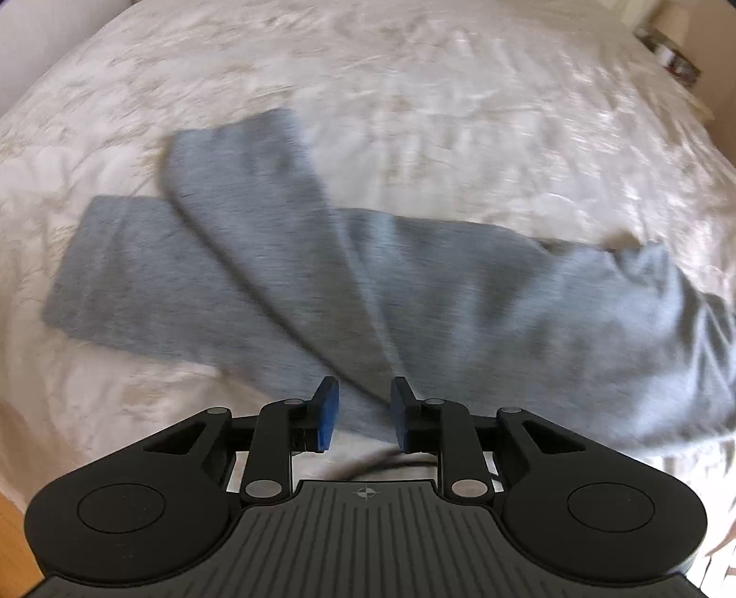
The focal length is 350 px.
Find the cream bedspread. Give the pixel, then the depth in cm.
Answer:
(416, 111), 32.2 cm

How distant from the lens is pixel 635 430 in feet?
0.662

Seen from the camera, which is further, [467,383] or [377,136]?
[377,136]

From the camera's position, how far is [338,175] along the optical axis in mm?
274

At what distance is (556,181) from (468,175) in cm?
10.3

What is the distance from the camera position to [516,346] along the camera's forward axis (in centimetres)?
22.4

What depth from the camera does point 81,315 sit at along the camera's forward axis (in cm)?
20.3

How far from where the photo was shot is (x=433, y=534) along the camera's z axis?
0.159 ft

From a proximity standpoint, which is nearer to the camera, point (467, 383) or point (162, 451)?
point (162, 451)

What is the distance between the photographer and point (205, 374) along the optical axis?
0.202 metres

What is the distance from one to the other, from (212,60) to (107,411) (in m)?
0.431

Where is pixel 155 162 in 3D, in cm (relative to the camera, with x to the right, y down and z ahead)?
(-20.3, -13.2, 26.8)

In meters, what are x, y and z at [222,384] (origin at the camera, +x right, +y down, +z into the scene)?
(-0.092, 0.053, 0.202)

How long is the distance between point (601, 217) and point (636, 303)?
9.9 centimetres

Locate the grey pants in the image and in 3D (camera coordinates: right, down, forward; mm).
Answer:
(416, 294), at (33, -3, 234)

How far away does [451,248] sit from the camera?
0.252 meters

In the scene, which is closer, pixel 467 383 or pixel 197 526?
pixel 197 526

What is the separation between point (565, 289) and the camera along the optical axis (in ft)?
0.814

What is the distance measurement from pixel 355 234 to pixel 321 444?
177 millimetres
